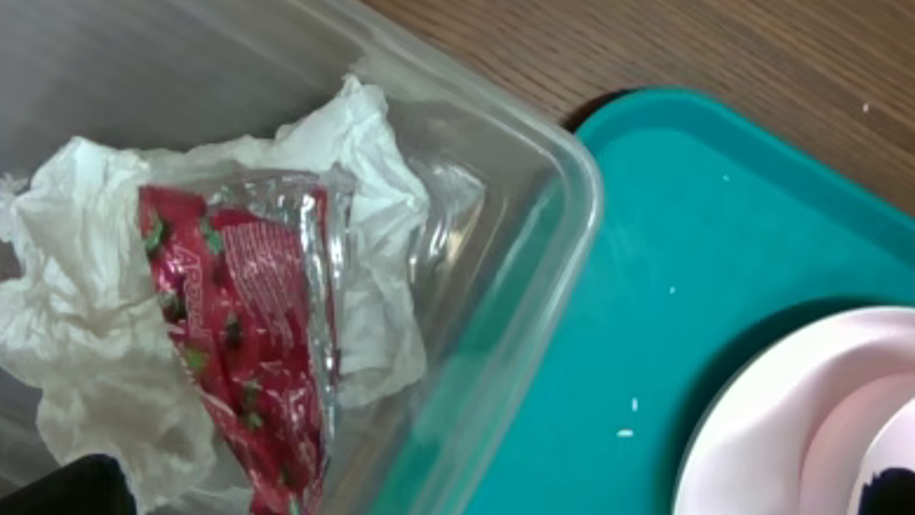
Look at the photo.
1. from the fingertips, is the teal serving tray at column 749, row 245 under 20cm away
A. No
B. Yes
A. No
2. If the gripper were to line up with the white napkin at column 76, row 332, would it shift left or right?
A. left
B. right
A. left
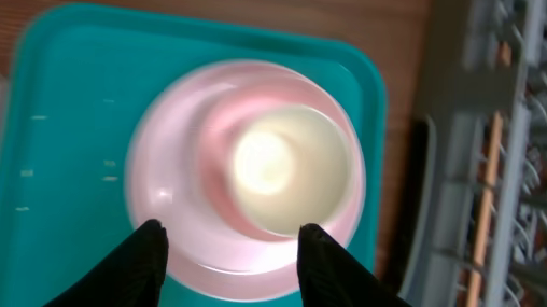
3. from the fingertips, is the dish rack at column 494, row 241 under 10cm away
A. No
B. Yes
A. No
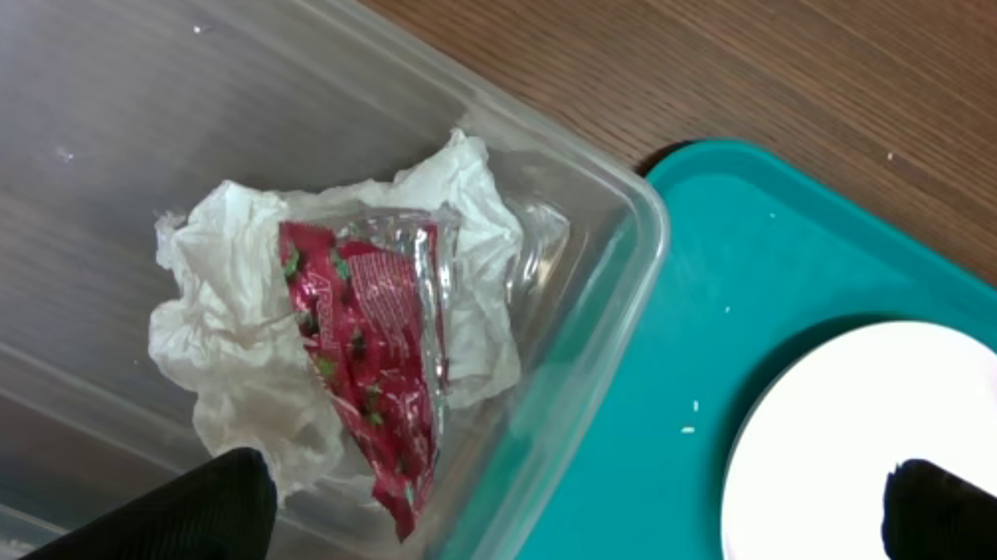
4. from the fingertips, is the teal serving tray at column 788, row 268 under 10cm away
A. Yes
B. No
B. No
